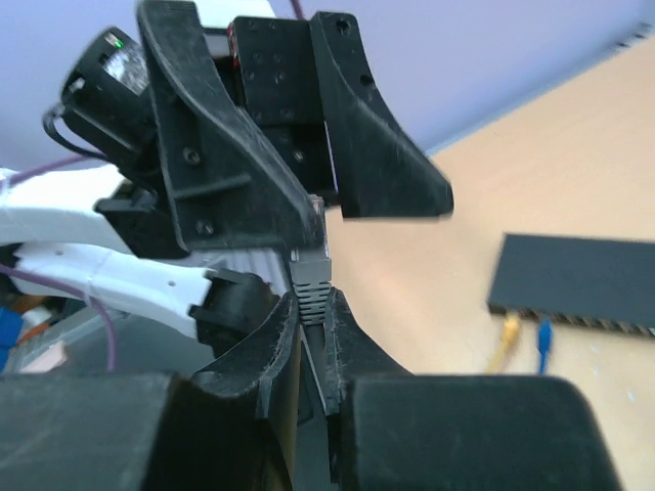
(1) Checking: how far is the grey plug near (311, 274) from the black switch near (573, 278) in mm? Format: JSON
Solution: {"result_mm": 362}
(2) Checking: how far is the surface at (151, 249) from the surface at (56, 35) in mm? Format: JSON
Solution: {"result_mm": 358}
(3) Checking: how far is the surface at (59, 196) from the surface at (563, 182) in mm? Format: JSON
Solution: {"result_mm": 554}
(4) Checking: how far is the surface at (619, 63) from the surface at (477, 192) in mm? Format: JSON
Solution: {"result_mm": 324}
(5) What's the camera depth reading for the surface at (56, 35) in mm? Format: JSON
Solution: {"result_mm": 485}
(6) Of the black switch near (573, 278) and the grey plug near (311, 274), which lies nearer to the camera? Format: JSON
Solution: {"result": "grey plug"}
(7) What's the depth to the surface at (158, 353) in mm? Format: JSON
Solution: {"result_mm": 619}
(8) whats closer to the camera the surface at (477, 192) or the surface at (59, 196)
Format: JSON
Solution: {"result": "surface at (59, 196)"}
